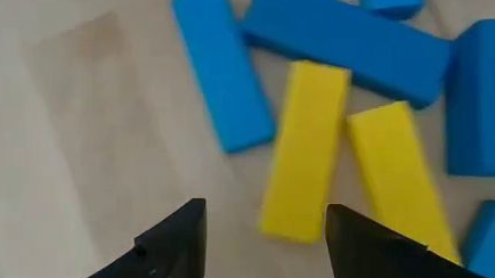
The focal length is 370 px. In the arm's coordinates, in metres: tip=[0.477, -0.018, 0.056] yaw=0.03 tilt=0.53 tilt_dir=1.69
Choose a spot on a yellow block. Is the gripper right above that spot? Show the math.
Yellow block: pixel (305, 152)
Where the gripper would land: (273, 221)
Error right in the image ≈ 0.014 m
Error up in the image ≈ 0.028 m
Image right, in the arm's axes = (cos(yaw), sin(yaw)) = (cos(0.03), sin(0.03)) = (1.000, 0.030)
Image up, in the arm's axes = (-sin(yaw), cos(yaw)) = (-0.030, 1.000)
Move = error right · image right + error up · image up = 0.014 · (1.000, 0.030) + 0.028 · (-0.030, 1.000) = (0.013, 0.028) m
Target = tip + move = (0.477, -0.018) + (0.013, 0.028) = (0.490, 0.010) m
Distance to move = √(0.013² + 0.028²) = 0.031 m
Lined up (within 0.02 m)? 0.031 ≥ 0.02, so no
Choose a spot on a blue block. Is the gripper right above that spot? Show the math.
Blue block: pixel (222, 67)
Where the gripper would land: (273, 221)
Error right in the image ≈ -0.020 m
Error up in the image ≈ 0.066 m
Image right, in the arm's axes = (cos(yaw), sin(yaw)) = (cos(0.03), sin(0.03)) = (1.000, 0.030)
Image up, in the arm's axes = (-sin(yaw), cos(yaw)) = (-0.030, 1.000)
Move = error right · image right + error up · image up = -0.020 · (1.000, 0.030) + 0.066 · (-0.030, 1.000) = (-0.022, 0.065) m
Target = tip + move = (0.477, -0.018) + (-0.022, 0.065) = (0.455, 0.047) m
Distance to move = √((-0.022)² + 0.065²) = 0.069 m
Lined up (within 0.02 m)? 0.069 ≥ 0.02, so no
